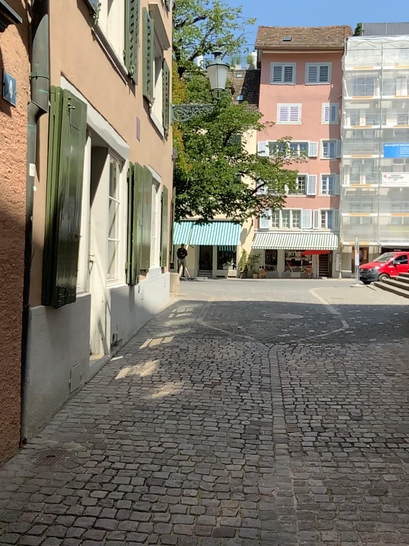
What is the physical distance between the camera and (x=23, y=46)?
12.1ft

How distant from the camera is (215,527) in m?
2.94

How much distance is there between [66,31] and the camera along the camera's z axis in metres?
4.96

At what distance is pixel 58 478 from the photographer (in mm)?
3446

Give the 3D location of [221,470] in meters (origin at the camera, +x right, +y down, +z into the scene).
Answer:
(0.10, 1.15, 3.62)

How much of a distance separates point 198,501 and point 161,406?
5.44 ft

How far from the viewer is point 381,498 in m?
3.24

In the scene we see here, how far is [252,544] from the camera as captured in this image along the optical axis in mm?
2794

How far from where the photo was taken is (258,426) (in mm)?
4388

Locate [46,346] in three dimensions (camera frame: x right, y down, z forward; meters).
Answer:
(-1.16, 0.54, 4.55)

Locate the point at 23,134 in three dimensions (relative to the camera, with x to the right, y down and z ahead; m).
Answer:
(-1.09, -0.83, 3.71)

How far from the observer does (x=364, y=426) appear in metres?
4.38

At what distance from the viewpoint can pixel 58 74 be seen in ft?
15.2
